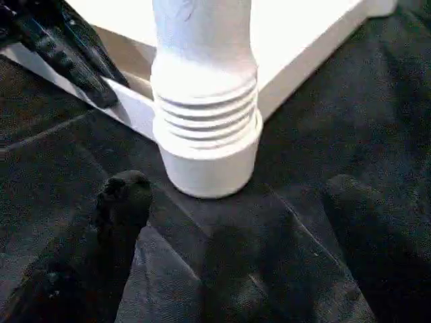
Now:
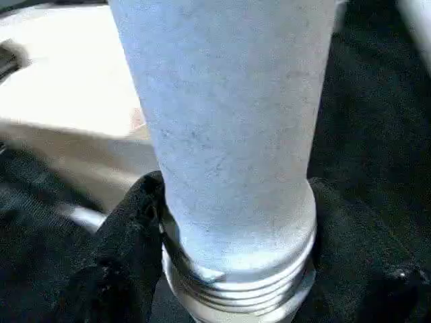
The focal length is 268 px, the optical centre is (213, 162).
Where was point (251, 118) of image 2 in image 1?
out of view
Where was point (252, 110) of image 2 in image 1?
out of view
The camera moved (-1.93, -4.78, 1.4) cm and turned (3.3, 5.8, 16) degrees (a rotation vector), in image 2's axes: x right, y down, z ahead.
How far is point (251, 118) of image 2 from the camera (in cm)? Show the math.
Same point in image 1: out of view, so can't triangulate
Estimated depth ≈ 5.2 cm
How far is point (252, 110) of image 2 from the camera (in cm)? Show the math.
Same point in image 1: out of view, so can't triangulate
Estimated depth ≈ 5.1 cm
